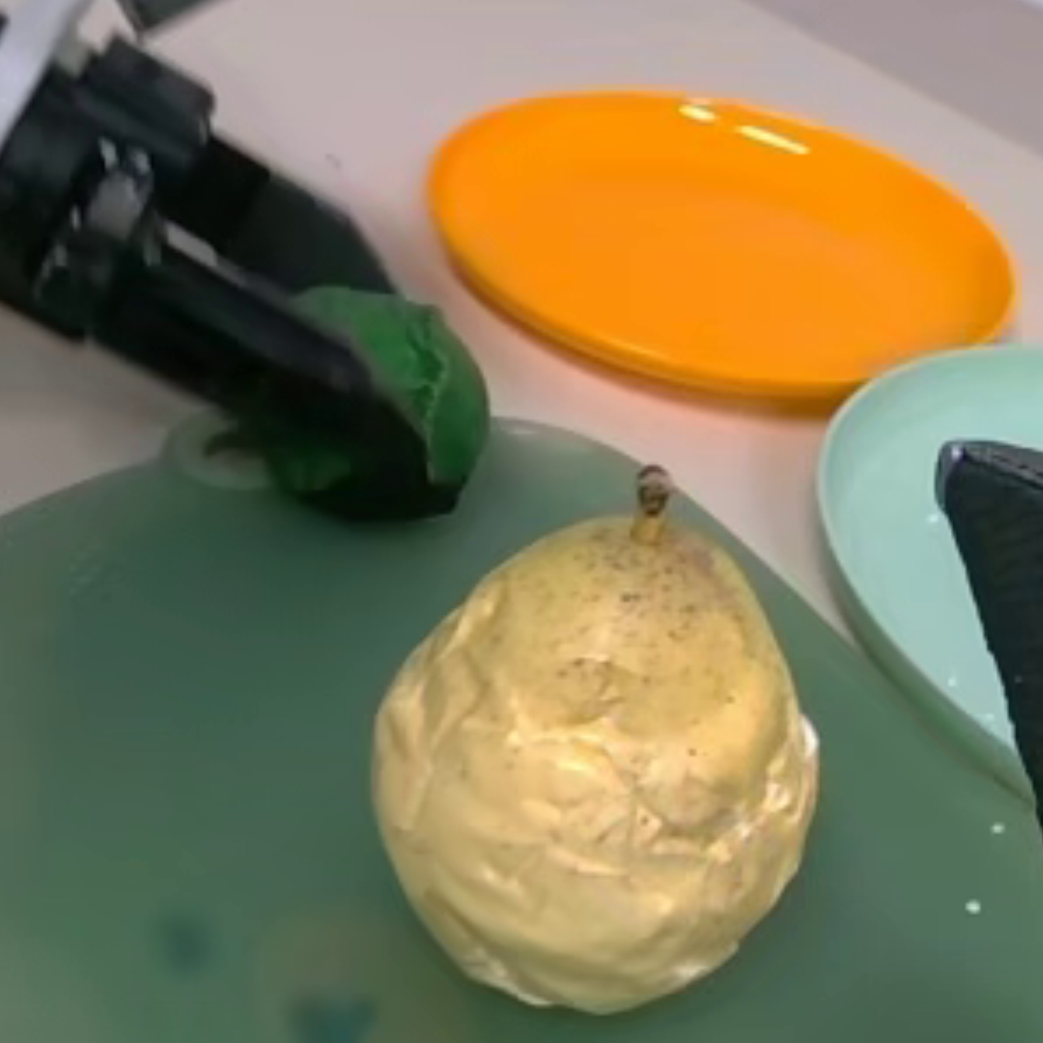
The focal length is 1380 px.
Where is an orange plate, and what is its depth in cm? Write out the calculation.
Position in the image: (705, 243)
Edge pixels: (430, 175), (1004, 318)
Size in the image = √((1004 - 430)² + (318 - 175)²) = 592 px
Actual size ≈ 19.2 cm
Depth = focal length × actual size / size in the image = 1380 × 19.2 / 592 = 44.8 cm
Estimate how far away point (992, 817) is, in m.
0.28
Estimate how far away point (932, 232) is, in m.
0.48
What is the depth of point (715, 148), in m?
0.53
